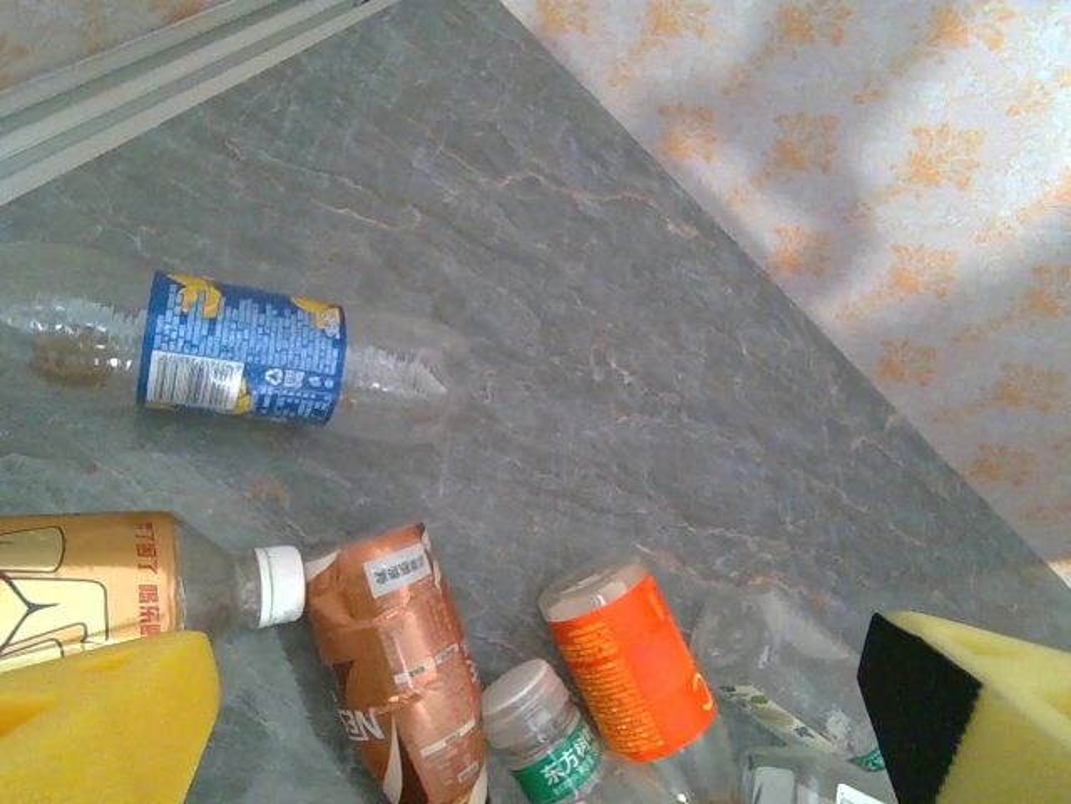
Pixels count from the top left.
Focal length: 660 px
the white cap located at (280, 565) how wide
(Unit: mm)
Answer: approximately 16 millimeters
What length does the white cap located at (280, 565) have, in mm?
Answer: approximately 29 millimeters
